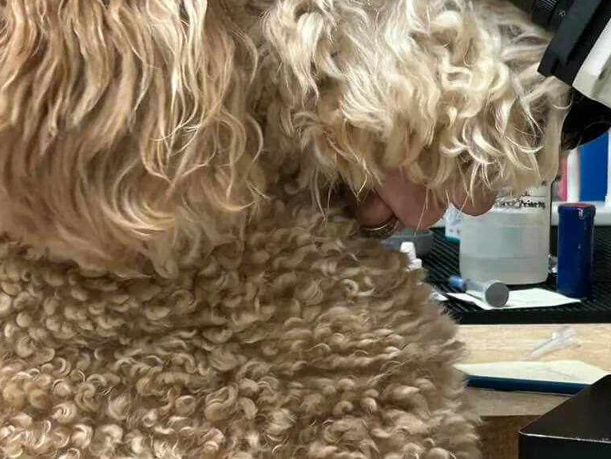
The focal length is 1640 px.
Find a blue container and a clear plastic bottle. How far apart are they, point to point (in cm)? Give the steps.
Blue container: pixel (575, 249), depth ≈ 116.6 cm
Clear plastic bottle: pixel (509, 239), depth ≈ 119.3 cm
Offset in the image plane ≈ 4.6 cm
Depth offset = 119.3 - 116.6 = 2.7 cm
Total distance = sqrt(offset in the image plane^2 + depth offset^2) = sqrt(4.6^2 + 2.7^2) = 5.3 cm
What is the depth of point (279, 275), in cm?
79.6
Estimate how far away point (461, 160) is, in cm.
81.2
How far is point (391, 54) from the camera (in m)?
0.808
